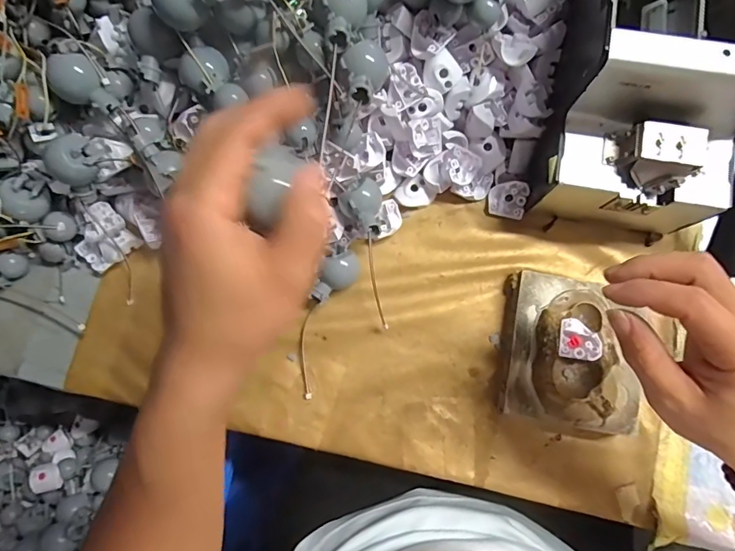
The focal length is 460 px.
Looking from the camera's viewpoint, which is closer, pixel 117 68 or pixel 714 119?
pixel 714 119

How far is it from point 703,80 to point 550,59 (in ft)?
0.39

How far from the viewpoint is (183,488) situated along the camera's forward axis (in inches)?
8.26

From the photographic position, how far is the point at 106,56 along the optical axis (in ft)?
1.18

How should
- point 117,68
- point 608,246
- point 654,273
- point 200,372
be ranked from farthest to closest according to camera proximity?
point 608,246
point 117,68
point 654,273
point 200,372

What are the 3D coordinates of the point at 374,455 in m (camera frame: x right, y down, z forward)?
(0.006, 0.147, 0.376)

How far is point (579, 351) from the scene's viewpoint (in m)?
0.36

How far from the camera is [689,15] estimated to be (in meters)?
0.30

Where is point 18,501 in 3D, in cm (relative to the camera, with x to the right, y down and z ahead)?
(-42.1, 27.2, 55.7)

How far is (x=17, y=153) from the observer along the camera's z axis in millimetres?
352

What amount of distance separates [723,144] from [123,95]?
0.46 m

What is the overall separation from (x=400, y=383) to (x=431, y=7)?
0.30m

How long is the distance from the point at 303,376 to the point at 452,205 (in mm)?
200

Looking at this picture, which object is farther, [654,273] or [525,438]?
[525,438]

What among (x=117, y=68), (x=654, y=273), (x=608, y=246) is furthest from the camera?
(x=608, y=246)

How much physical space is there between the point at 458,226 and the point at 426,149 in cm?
7.3

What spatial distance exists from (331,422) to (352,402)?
0.02 m

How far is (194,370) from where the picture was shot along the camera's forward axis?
190 millimetres

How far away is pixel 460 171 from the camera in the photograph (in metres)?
0.39

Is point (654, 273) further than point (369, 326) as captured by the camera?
No

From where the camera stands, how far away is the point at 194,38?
0.34 metres

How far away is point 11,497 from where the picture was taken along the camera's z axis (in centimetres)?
55.4

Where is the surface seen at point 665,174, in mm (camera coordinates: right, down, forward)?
(216, -73, 329)
